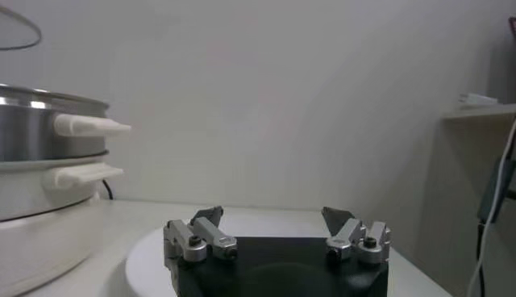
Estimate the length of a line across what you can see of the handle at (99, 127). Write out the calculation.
True span ≈ 8.6 cm
Edges: (54, 124), (129, 129)
Span in pixels = sqrt((129 - 54)^2 + (129 - 124)^2) = 75 px
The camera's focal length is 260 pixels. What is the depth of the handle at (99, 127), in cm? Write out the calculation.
Depth = focal length * true span / span in pixels = 260 * 8.6 / 75 = 29.8 cm
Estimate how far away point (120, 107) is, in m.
0.655
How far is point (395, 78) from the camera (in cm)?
70.6
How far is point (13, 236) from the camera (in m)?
0.260
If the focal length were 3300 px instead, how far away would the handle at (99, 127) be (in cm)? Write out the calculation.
Depth = focal length * true span / span in pixels = 3300 * 8.6 / 75 = 378.4 cm
